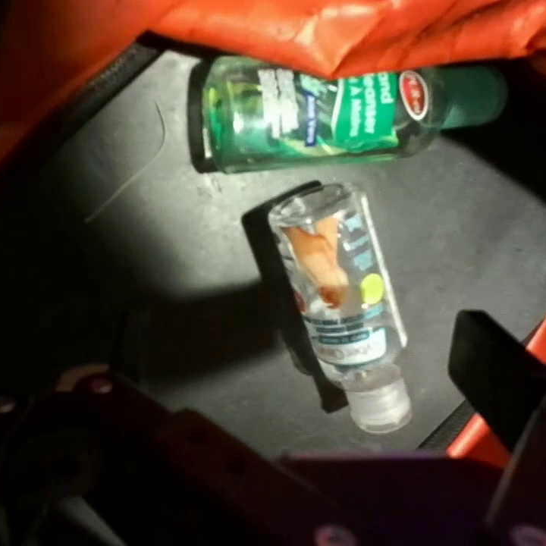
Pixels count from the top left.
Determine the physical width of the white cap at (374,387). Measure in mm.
23 millimeters.

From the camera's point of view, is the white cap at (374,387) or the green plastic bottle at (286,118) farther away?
The white cap.

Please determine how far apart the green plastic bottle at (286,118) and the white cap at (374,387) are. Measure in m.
0.107 meters.

